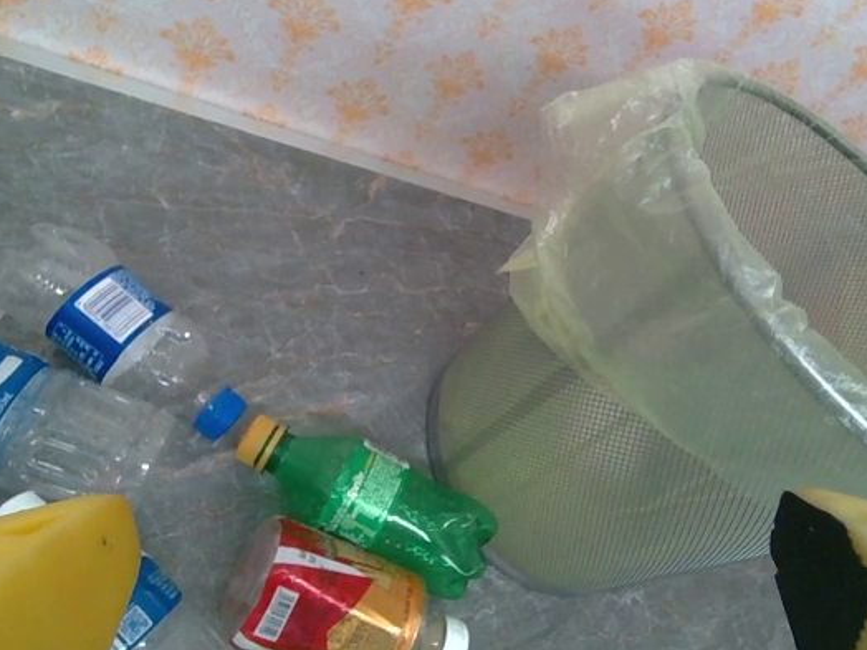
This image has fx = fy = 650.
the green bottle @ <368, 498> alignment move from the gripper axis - 0.046m left and 0.198m down
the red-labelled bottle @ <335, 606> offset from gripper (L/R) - 0.057m left
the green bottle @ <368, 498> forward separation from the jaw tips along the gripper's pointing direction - 0.209m
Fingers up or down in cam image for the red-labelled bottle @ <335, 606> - down
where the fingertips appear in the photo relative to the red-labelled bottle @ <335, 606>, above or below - above
